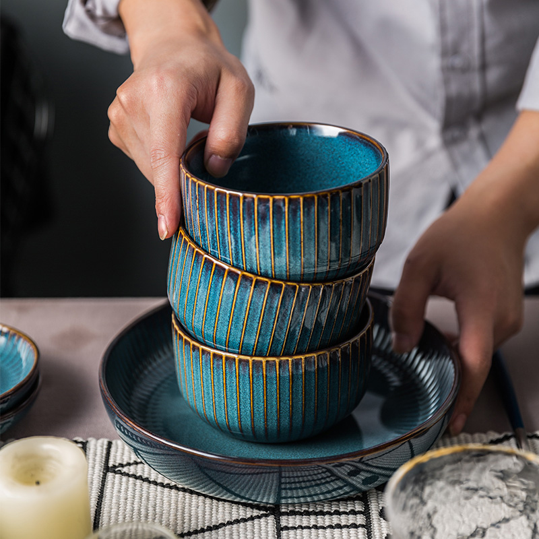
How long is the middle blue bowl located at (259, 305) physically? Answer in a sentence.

The length of the middle blue bowl located at (259, 305) is about 10.7 cm.

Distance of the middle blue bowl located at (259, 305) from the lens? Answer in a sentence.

The middle blue bowl located at (259, 305) has a depth from the camera of 53.9 cm.

